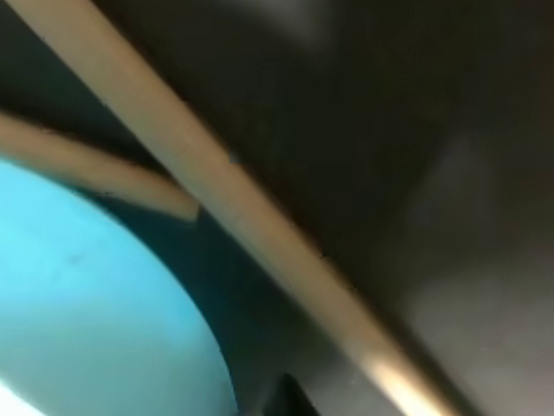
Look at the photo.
At what distance from the camera does the spot at pixel (2, 90) appear, in centimeters? A rough figure will do. Number only. -> 9
Judge whether the spot at pixel (67, 144) lies more than 6 centimeters away from the camera. -> Yes
So how far away from us is the spot at pixel (366, 277) in this picture, in centimeters? A rough figure will do. Number only. -> 10
Work out how far the spot at pixel (216, 173) is from the camera's viewpoint. Measure in centimeters. A rough figure will do. Number only. -> 9
is the camera less than 20 centimeters away from the spot at pixel (277, 405) -> Yes
dist the spot at pixel (366, 277) to the spot at pixel (2, 90), in centimeters? A rough figure will do. Number only. -> 6
please estimate depth for the spot at pixel (115, 117)
Measure in centimeters. A rough figure will do. Number only. -> 9
the depth at the spot at pixel (508, 12), in centimeters? A rough figure will do. Number only. -> 8
